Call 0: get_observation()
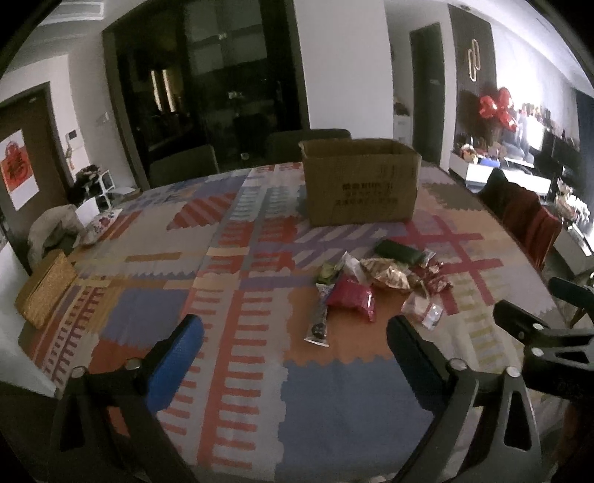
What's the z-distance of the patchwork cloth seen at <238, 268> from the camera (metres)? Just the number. 0.408
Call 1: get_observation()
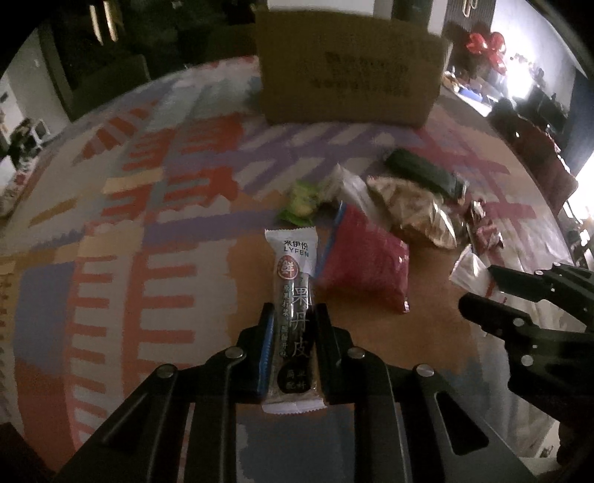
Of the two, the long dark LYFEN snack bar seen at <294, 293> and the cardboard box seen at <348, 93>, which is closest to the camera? long dark LYFEN snack bar
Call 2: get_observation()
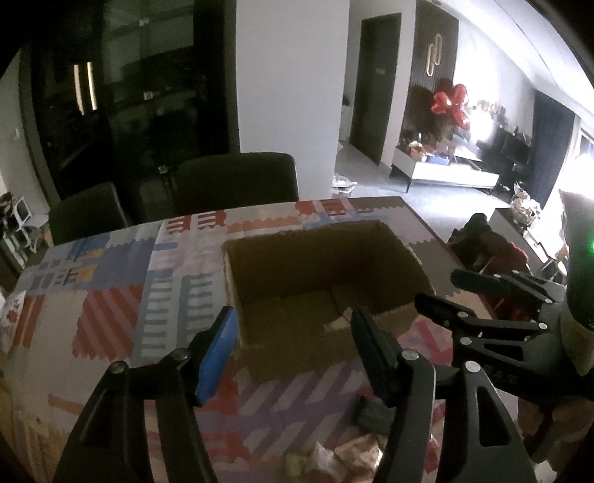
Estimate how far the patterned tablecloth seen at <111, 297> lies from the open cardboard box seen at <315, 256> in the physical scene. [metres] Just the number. 0.437
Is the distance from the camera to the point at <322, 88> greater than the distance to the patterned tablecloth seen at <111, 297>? yes
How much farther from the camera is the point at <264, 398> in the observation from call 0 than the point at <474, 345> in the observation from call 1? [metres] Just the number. 0.094
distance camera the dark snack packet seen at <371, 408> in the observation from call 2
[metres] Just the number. 0.253
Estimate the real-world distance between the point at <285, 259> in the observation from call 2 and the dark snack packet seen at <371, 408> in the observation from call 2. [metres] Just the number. 0.252
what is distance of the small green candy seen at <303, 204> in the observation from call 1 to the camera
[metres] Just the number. 0.181
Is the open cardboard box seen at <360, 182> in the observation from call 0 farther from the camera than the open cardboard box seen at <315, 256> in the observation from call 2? yes
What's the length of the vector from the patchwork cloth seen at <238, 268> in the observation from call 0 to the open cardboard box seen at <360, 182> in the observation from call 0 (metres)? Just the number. 0.277
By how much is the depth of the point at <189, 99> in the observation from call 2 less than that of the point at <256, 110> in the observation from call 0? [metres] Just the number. 0.435
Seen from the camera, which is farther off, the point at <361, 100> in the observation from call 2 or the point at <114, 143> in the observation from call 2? point at <361, 100> in the observation from call 2
